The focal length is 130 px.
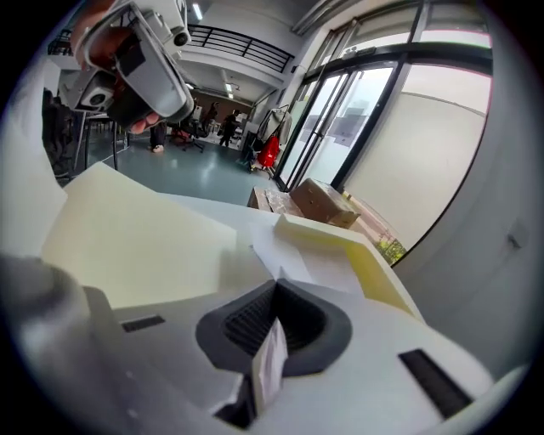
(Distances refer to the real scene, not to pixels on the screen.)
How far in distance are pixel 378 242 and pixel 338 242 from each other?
3.281 ft

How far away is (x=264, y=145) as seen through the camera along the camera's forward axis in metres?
2.376

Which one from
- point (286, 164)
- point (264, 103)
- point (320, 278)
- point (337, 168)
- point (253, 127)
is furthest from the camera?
point (264, 103)

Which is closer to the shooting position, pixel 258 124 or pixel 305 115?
pixel 305 115

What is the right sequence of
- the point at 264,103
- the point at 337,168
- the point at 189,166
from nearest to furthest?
the point at 337,168 < the point at 189,166 < the point at 264,103

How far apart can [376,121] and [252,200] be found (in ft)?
4.655

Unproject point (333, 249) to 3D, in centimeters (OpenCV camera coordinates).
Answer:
(10.3, 6.0, 20.9)

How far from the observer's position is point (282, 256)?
6.24 inches

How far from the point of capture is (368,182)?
3.361 feet

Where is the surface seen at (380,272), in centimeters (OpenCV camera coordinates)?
(18.2, 9.9, 17.4)

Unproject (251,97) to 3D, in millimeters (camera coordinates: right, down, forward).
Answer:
(-1000, -4950, 4202)

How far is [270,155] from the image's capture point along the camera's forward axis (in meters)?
2.397

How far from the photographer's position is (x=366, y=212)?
3.313 feet

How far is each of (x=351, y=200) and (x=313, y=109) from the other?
6.558 feet

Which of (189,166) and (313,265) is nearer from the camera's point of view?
(313,265)

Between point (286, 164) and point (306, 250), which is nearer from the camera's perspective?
point (306, 250)

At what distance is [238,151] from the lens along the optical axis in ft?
12.351

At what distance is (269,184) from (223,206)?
243.2cm

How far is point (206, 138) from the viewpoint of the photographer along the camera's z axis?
365.1 centimetres

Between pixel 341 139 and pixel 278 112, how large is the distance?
4.942 feet

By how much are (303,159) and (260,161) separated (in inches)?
35.72

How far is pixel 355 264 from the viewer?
0.214m

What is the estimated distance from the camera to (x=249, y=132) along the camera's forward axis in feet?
11.118
